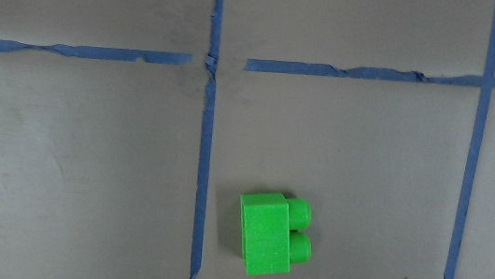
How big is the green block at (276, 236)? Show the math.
Real size: about 6.8 cm
Edge pixels: (275, 193), (277, 272)
Size in the image = sqrt((277 - 275)^2 + (272 - 193)^2) = 79 px
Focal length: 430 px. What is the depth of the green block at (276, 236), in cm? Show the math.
Distance from the camera = focal length * real size / size in the image = 430 * 6.8 / 79 = 37.0 cm
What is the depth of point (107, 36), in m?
0.361
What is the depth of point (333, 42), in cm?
36.4
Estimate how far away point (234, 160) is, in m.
0.384
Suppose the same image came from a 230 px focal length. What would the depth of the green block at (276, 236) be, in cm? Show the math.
Distance from the camera = focal length * real size / size in the image = 230 * 6.8 / 79 = 19.8 cm
